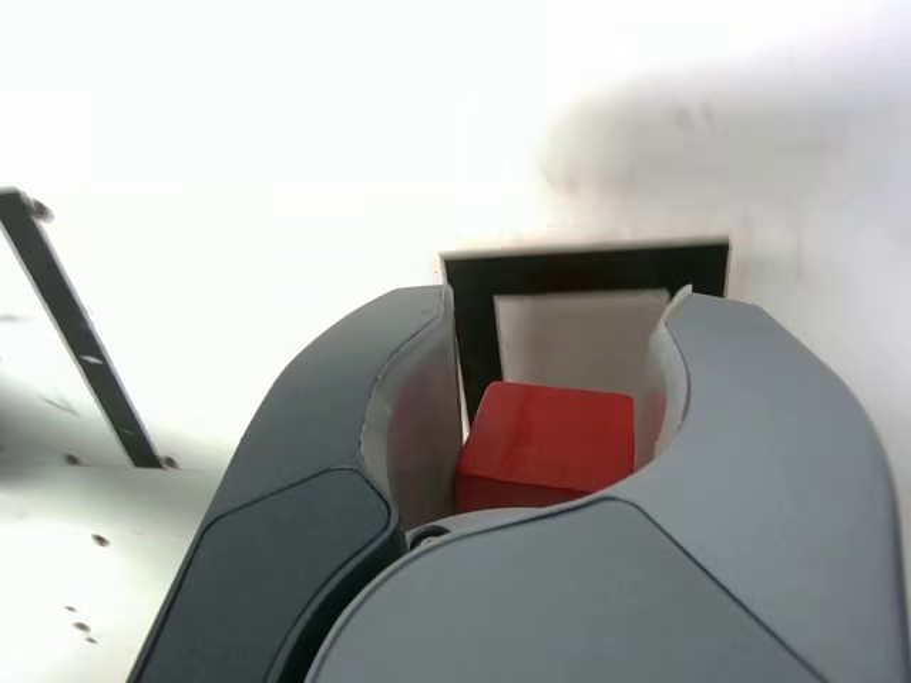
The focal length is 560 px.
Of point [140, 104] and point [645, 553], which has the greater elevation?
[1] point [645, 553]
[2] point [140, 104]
[1] point [645, 553]
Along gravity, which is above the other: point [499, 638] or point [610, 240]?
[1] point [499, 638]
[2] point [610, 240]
[1] point [499, 638]
